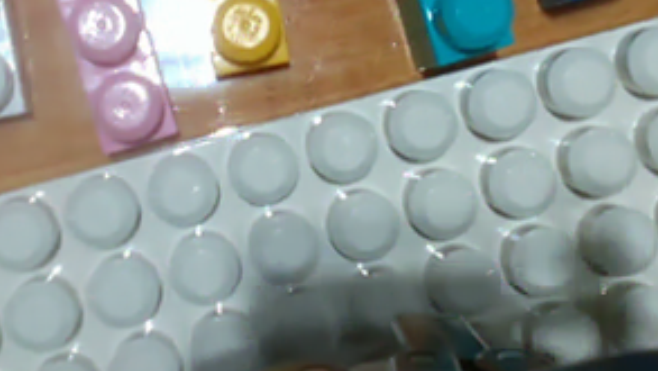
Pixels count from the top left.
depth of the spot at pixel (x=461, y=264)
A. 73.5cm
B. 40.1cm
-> B.
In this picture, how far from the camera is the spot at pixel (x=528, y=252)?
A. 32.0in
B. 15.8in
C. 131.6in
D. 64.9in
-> B.
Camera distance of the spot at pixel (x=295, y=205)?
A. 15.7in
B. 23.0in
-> A.
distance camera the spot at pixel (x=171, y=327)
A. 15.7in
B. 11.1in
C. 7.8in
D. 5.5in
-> A.
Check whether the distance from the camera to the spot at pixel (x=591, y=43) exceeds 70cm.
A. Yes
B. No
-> B.
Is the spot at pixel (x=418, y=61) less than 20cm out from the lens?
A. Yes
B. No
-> B.
